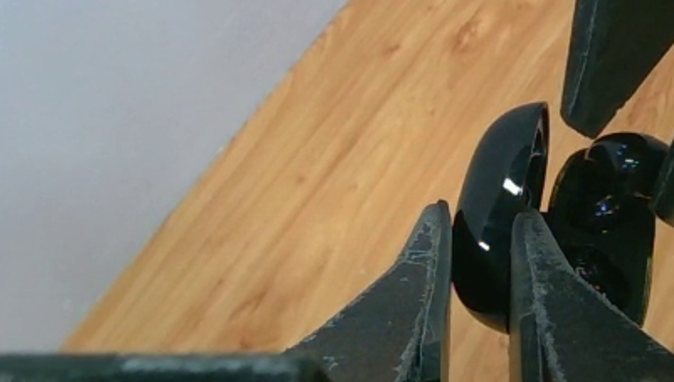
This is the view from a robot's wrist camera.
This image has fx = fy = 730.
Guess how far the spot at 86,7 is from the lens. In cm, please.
56.6 centimetres
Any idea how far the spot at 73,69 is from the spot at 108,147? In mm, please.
70 millimetres
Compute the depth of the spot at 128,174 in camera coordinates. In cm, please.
63.9 centimetres
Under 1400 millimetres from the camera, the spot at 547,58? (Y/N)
Y
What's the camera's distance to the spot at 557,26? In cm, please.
60.5 centimetres
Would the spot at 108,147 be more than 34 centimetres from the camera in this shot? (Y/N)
Y
